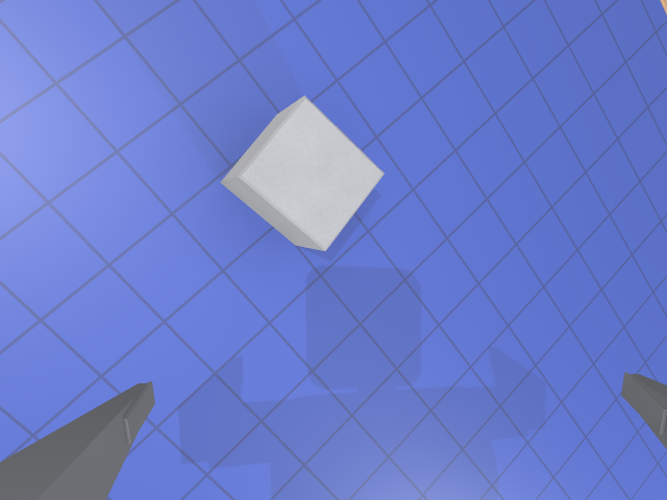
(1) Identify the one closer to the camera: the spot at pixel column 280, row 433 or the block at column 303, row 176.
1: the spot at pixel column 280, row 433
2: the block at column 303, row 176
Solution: 2
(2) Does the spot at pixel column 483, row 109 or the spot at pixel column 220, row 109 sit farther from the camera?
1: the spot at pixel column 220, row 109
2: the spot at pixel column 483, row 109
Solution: 2
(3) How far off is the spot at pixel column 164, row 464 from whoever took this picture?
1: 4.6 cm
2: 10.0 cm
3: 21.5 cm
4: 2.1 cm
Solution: 3
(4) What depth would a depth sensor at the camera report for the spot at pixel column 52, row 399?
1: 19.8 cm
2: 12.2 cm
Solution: 1
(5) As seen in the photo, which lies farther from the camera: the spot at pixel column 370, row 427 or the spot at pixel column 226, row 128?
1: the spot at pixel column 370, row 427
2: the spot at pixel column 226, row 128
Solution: 1
